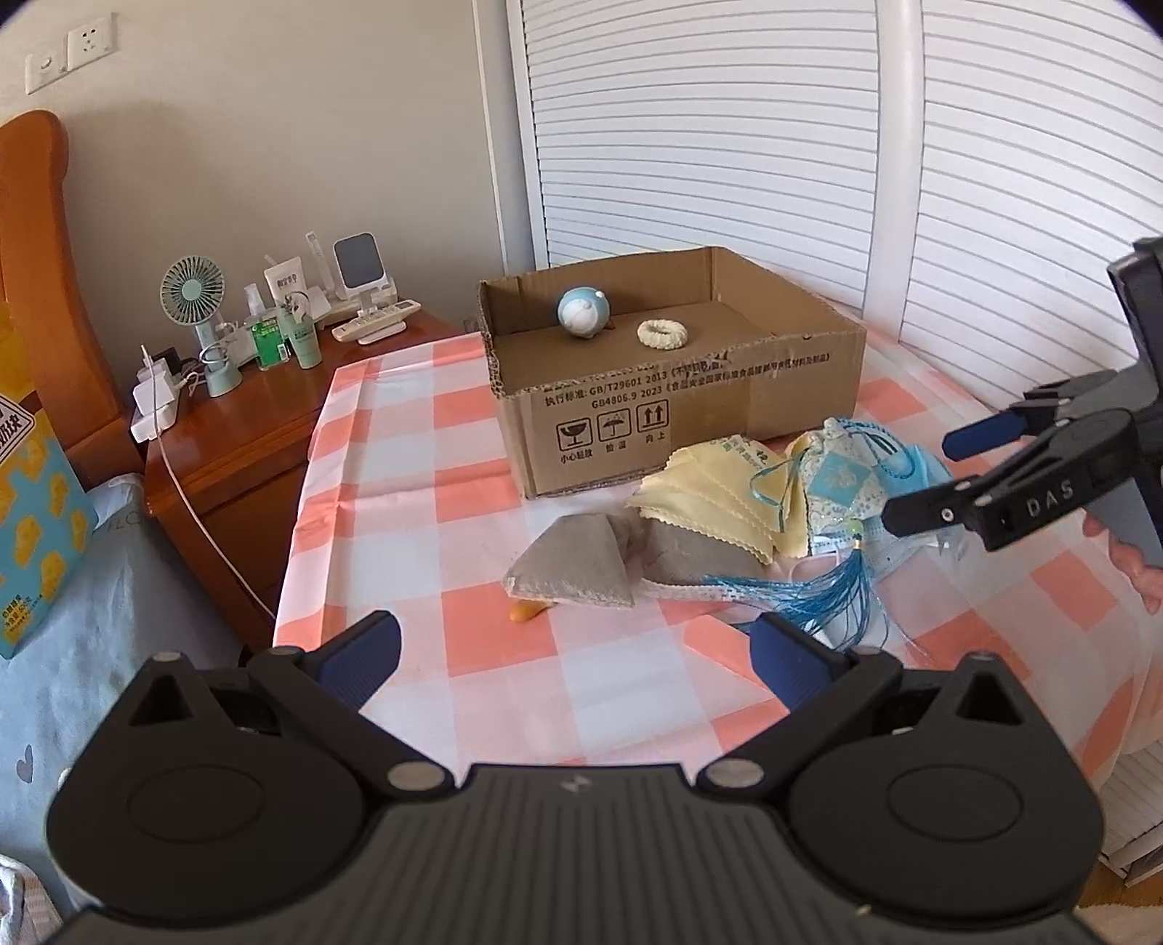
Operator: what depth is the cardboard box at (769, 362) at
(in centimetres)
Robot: 31.2 cm.
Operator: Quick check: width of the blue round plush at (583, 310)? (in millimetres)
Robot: 45 mm.
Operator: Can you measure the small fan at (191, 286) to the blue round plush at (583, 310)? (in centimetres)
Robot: 56.6 cm.
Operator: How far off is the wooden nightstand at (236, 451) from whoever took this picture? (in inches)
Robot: 20.9 in.
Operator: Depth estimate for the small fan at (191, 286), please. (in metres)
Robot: 0.575 m.
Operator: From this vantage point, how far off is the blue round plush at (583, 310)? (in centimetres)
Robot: 45.4 cm.
